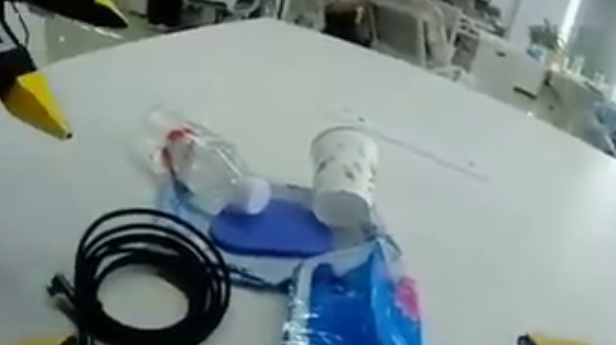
Operator: Can you estimate how long the paper cup is, in meters? Format: JSON
Robot: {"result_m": 0.099}
Operator: Along the viewing direction, how far away is the paper cup, in meters? Format: JSON
Robot: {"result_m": 0.377}
Operator: What's the minimum gripper opening that fits around the paper cup, in meters? Format: JSON
Robot: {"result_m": 0.057}
